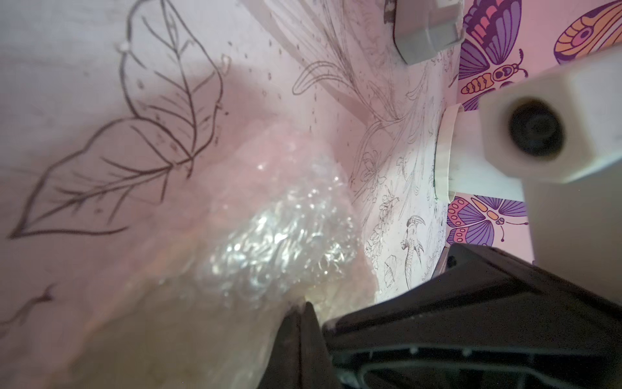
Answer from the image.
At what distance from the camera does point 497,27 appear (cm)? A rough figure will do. 41 cm
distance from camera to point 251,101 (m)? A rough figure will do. 0.08 m
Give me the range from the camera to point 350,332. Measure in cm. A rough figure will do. 9 cm
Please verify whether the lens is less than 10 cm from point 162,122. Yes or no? yes
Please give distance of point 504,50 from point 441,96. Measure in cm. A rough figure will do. 23 cm
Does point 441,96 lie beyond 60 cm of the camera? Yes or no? no
